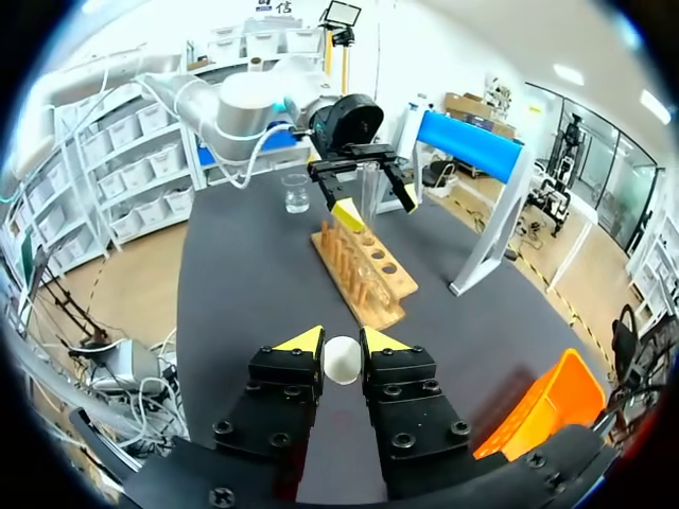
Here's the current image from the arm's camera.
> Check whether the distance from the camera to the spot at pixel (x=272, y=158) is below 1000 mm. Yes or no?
No
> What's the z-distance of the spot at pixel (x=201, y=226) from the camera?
501 mm
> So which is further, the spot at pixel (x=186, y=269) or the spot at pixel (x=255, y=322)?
The spot at pixel (x=186, y=269)
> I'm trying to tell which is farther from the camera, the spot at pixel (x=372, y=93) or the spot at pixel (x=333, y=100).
The spot at pixel (x=372, y=93)
